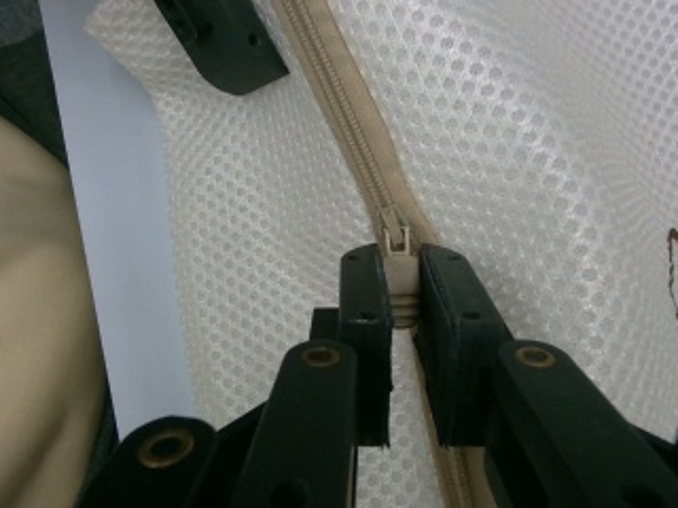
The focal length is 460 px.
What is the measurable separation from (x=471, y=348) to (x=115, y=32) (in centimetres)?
14.3

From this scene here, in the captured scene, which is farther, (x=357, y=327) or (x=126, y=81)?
(x=126, y=81)

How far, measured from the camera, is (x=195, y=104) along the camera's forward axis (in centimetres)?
15.1

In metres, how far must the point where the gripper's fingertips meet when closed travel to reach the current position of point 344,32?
0.062

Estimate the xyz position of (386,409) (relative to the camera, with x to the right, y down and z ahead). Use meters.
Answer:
(0.008, 0.026, 0.076)

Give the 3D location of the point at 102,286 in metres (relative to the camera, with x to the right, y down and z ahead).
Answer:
(-0.074, 0.010, 0.148)

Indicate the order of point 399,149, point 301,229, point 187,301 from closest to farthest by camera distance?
point 399,149
point 301,229
point 187,301

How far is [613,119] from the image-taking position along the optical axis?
13.6cm

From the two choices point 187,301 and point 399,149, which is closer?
point 399,149

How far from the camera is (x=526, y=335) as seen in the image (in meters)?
0.096

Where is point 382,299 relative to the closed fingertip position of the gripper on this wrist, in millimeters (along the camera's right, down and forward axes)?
(-6, 1, -33)

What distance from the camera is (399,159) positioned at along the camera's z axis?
0.098 metres

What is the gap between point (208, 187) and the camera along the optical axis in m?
0.146

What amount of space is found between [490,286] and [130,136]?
12.6 cm

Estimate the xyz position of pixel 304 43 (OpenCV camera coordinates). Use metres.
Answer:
(-0.009, -0.053, 0.117)

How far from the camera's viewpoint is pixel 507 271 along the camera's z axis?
0.101 m

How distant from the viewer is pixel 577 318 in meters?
0.108

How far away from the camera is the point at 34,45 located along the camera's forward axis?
255 millimetres

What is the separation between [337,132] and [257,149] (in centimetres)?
5.0

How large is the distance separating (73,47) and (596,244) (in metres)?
0.177

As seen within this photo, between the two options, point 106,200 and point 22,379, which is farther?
point 22,379

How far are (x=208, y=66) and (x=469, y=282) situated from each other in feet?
0.336

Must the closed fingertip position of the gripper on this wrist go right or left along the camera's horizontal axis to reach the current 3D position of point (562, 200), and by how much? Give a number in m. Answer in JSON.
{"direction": "right", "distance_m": 0.039}

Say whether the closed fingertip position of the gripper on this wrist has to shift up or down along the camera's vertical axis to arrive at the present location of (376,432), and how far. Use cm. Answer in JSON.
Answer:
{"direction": "down", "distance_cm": 2.3}

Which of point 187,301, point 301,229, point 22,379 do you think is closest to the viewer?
point 301,229

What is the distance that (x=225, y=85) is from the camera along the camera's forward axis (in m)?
0.140

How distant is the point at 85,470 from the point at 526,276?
0.196 metres
